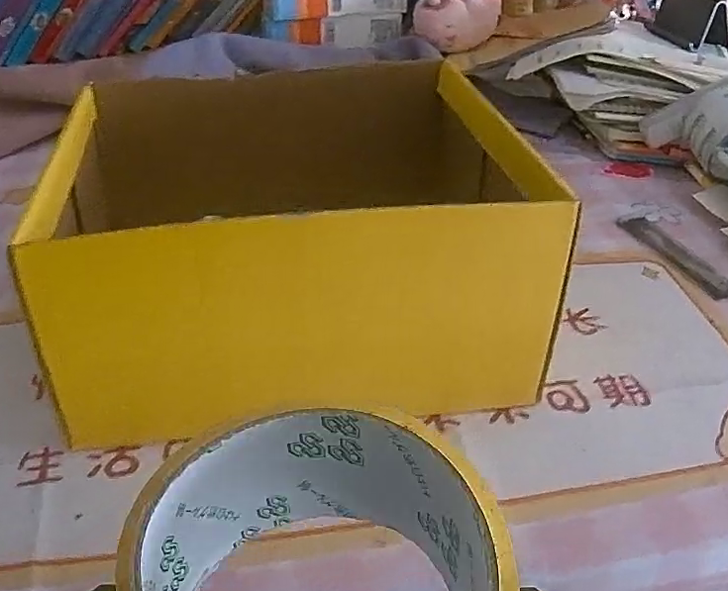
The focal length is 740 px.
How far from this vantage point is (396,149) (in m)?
0.508

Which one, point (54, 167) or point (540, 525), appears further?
point (54, 167)

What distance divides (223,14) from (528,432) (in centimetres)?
63.0

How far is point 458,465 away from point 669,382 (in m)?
0.302

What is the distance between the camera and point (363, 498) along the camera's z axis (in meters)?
0.165

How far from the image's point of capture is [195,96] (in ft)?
1.525

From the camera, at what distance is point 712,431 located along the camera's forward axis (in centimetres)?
36.9

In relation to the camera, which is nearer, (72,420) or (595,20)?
(72,420)

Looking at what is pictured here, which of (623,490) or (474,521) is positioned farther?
(623,490)

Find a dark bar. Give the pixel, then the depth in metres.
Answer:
(676, 253), 0.517 metres

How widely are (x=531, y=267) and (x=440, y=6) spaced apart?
1.654 ft

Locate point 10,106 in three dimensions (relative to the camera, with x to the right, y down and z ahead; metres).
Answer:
(-0.341, -0.199, 0.658)

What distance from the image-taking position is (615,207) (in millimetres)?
576

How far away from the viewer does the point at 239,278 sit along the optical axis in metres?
0.303

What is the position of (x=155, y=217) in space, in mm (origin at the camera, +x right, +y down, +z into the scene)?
(-146, -58, 509)

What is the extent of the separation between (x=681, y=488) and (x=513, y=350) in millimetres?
110

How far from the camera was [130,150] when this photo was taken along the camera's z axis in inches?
18.75

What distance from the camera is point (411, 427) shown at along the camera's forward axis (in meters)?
0.152
